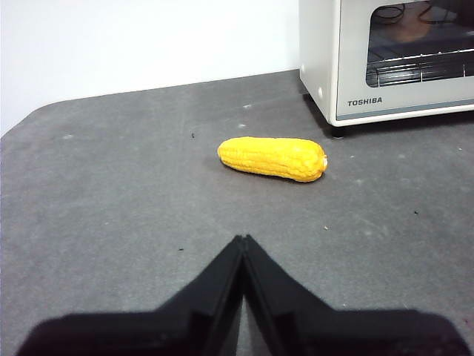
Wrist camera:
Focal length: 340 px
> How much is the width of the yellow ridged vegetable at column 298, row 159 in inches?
1.7
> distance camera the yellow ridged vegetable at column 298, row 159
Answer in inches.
13.9
